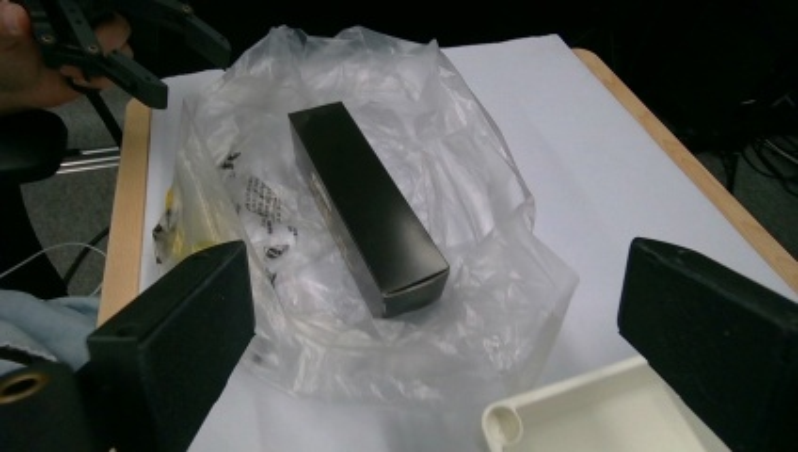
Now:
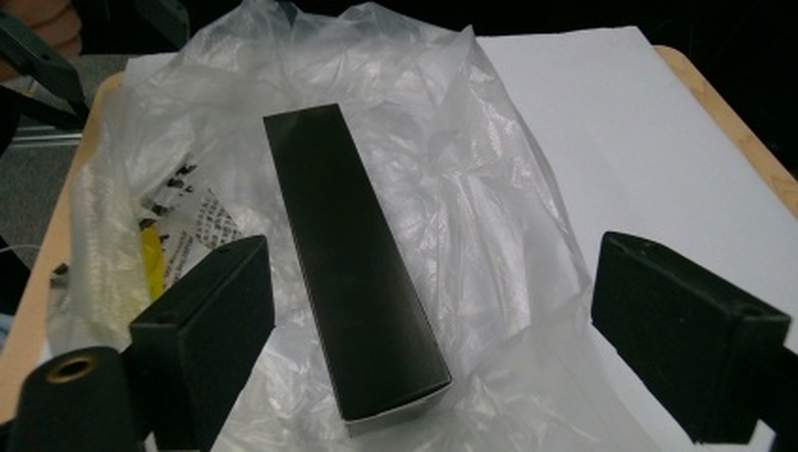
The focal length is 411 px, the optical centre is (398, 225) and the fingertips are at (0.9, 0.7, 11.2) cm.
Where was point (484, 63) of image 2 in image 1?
[448, 64]
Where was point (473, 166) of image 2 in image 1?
[448, 133]
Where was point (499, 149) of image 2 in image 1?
[464, 120]
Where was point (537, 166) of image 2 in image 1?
[490, 128]
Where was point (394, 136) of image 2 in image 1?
[381, 126]
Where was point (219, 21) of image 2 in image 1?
[256, 45]
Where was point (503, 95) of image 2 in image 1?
[463, 84]
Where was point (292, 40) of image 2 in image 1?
[304, 56]
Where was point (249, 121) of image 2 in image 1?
[274, 119]
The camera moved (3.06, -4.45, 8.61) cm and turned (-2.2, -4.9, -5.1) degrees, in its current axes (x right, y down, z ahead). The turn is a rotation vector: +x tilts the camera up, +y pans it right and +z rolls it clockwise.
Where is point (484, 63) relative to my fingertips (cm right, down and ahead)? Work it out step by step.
Same point in image 1: (448, 64)
Lens distortion: small
Corrected for the turn = (448, 64) rotated by (2.2, 4.9, 5.1) degrees = (501, 50)
Disparity in x = 501 - 484 = 17 px
Pixels from centre = 501 - 398 = 103 px
Depth = (focal length * move right - pixels from centre * move ahead) / disparity = (411 * 3.06 - 103 * 8.61) / 17 = (1257.66 - 886.83) / 17 = 370.83 / 17 = 21.8 cm
Right of the camera = (x - centre x) * depth / focal length = (484 - 398) * 21.8 / 411 = 4.6 cm
Down from the camera = (y - centre y) * depth / focal length = (63 - 225) * 21.8 / 411 = -8.6 cm
From the fingertips = (right, down, depth) - fingertips = (4.6, -8.6, 21.8) - (0.9, 0.7, 11.2) = (3.7, -9.3, 10.6) cm
Between the fingers? no
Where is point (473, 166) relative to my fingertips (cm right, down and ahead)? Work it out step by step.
Same point in image 1: (448, 133)
Lens distortion: small
Corrected for the turn = (448, 133) rotated by (2.2, 4.9, 5.1) degrees = (494, 121)
Disparity in y = 121 - 166 = -45 px
Pixels from centre = 121 - 225 = -104 px
Depth = (focal length * move down - pixels from centre * move ahead) / disparity = (411 * (-4.45) - (-104) * 8.61) / (-45) = (-1828.95 - (-895.44)) / (-45) = -933.51 / (-45) = 20.7 cm
Right of the camera = (x - centre x) * depth / focal length = (473 - 398) * 20.7 / 411 = 3.8 cm
Down from the camera = (y - centre y) * depth / focal length = (166 - 225) * 20.7 / 411 = -3.0 cm
From the fingertips = (right, down, depth) - fingertips = (3.8, -3.0, 20.7) - (0.9, 0.7, 11.2) = (2.9, -3.7, 9.5) cm
Between the fingers? no
